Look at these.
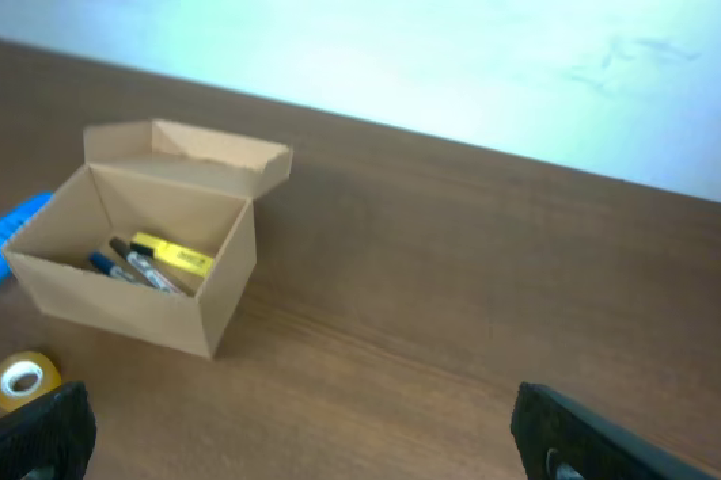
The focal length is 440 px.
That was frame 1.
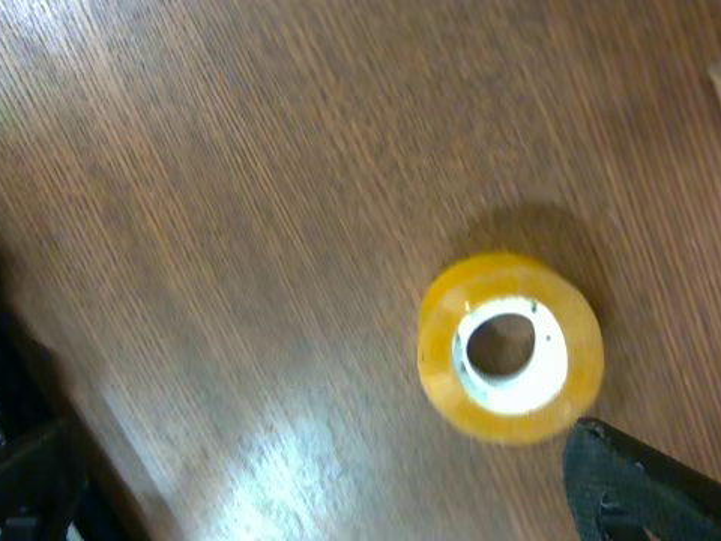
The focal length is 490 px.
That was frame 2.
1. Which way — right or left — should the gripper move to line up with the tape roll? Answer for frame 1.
left
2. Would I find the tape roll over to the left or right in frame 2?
right
